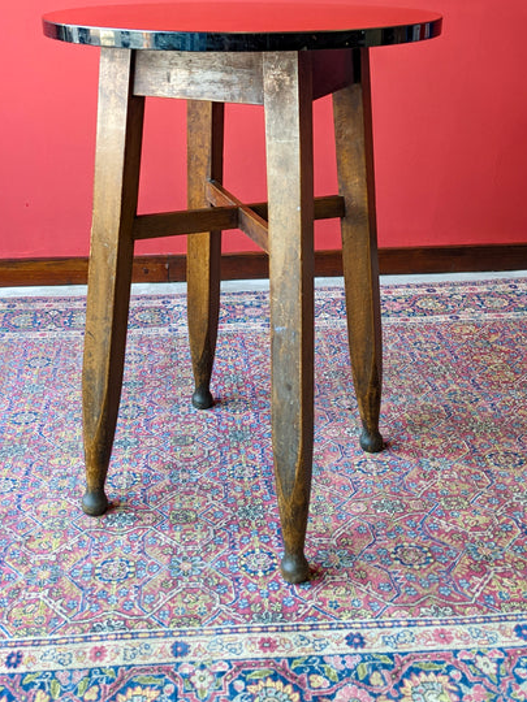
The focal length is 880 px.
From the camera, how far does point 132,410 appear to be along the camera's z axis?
8.23 ft

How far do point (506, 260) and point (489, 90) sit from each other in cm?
67

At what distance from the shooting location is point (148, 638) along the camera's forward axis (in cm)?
170

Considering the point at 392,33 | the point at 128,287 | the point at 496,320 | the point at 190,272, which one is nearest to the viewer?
the point at 392,33

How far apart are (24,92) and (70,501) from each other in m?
1.65

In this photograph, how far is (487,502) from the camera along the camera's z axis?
2116 mm

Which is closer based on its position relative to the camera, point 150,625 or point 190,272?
point 150,625

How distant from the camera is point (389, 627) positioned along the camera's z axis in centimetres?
174

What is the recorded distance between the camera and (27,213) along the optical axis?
3.26m

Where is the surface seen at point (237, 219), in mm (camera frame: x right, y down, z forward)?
(-60, -303, 2012)

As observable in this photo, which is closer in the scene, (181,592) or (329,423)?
(181,592)

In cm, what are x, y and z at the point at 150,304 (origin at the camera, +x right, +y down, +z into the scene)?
(-41, -17, 319)

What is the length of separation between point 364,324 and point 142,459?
665 millimetres

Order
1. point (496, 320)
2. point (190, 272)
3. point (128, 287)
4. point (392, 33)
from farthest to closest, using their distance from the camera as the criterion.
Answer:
point (496, 320)
point (190, 272)
point (128, 287)
point (392, 33)

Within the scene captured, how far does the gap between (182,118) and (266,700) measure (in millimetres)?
2182

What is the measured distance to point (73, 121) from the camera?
313 cm

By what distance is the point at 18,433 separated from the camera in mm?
2388

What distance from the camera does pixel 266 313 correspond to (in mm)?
3134

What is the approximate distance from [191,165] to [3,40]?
121 centimetres

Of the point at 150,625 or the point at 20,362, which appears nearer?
the point at 150,625

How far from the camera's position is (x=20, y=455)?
90.2 inches

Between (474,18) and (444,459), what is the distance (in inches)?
67.5

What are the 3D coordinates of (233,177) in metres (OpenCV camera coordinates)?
(-0.11, -0.65, 3.27)
